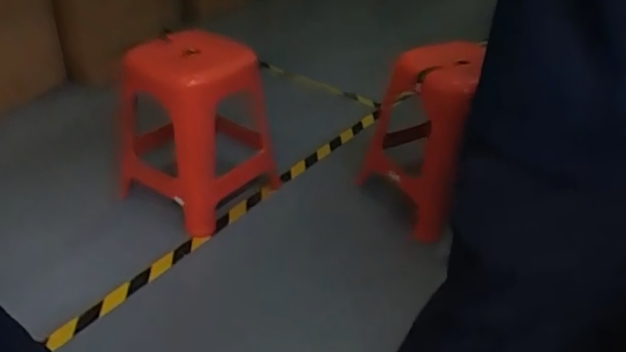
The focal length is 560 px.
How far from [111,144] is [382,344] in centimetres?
94.1

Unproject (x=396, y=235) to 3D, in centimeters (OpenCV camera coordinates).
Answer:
(22.9, 16.3, 155.6)

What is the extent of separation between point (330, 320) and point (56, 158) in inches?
37.51

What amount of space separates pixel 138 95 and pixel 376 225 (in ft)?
2.428

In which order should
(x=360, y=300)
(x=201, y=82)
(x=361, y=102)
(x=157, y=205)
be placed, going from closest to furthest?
(x=201, y=82), (x=360, y=300), (x=157, y=205), (x=361, y=102)

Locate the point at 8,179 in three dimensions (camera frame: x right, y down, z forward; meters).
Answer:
(-0.911, 0.011, 1.688)

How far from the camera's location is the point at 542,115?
520mm

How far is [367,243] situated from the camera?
1.536 meters

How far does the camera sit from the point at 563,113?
51.5 cm

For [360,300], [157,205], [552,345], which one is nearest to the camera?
[552,345]

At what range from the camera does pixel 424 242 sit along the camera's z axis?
1472 millimetres

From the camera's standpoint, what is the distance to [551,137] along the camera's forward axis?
1.767ft

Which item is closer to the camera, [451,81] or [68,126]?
[451,81]

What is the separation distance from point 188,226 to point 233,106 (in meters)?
0.352

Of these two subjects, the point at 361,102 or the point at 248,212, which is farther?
the point at 361,102

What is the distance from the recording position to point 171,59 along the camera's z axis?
1.363m

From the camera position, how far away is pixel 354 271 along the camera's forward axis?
57.45 inches

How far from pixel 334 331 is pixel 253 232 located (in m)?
0.342

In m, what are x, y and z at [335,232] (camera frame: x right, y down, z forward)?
(0.062, 0.155, 1.541)

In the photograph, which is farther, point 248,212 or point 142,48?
point 248,212

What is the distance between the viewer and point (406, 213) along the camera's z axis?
5.197ft

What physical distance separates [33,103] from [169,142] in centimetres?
55.8

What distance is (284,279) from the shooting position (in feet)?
4.879
